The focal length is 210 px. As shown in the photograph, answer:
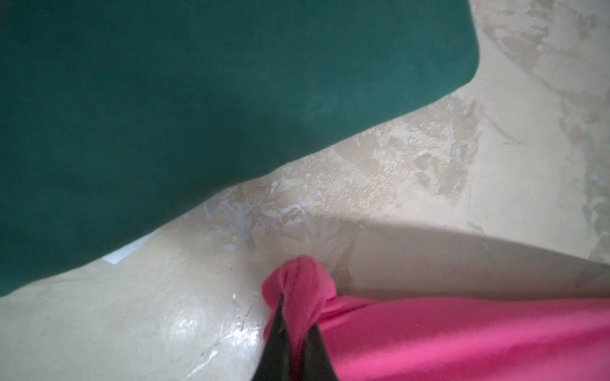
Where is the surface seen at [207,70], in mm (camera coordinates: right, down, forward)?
(-31, -39, 77)

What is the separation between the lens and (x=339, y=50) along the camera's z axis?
0.301 feet

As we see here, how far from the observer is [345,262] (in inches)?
6.12

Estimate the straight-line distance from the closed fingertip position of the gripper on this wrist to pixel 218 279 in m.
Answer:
0.067

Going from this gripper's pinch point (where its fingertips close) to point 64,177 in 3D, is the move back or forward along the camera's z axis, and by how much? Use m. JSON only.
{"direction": "back", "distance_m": 0.021}

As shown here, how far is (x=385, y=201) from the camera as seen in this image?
16.2 centimetres

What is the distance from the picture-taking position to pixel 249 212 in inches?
5.64

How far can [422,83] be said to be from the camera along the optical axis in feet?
0.359

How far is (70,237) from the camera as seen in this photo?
80 mm

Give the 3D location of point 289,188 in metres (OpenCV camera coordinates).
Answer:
(-0.003, 0.002, 0.148)

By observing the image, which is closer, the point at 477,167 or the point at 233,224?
the point at 233,224

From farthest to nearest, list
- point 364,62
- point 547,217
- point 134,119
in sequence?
point 547,217 → point 364,62 → point 134,119

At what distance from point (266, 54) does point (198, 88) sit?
0.028 meters

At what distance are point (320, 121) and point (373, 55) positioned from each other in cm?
3.8

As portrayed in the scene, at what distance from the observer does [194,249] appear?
0.448ft

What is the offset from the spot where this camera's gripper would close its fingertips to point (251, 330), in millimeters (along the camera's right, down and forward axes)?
(-28, 40, 49)

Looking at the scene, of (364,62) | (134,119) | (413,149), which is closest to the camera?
(134,119)

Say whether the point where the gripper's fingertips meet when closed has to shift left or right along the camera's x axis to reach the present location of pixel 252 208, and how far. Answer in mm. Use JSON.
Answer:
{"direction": "left", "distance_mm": 28}

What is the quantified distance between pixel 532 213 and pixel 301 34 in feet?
0.801

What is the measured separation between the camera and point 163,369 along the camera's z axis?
0.436 feet

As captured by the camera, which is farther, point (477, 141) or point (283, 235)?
point (477, 141)

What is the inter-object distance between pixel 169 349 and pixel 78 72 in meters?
0.146

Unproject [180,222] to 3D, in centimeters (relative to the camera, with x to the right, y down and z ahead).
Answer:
(-7.2, 2.3, 13.5)

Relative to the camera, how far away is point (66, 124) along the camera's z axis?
0.231 feet

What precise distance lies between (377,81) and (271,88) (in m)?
0.051

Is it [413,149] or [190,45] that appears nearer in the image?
[190,45]
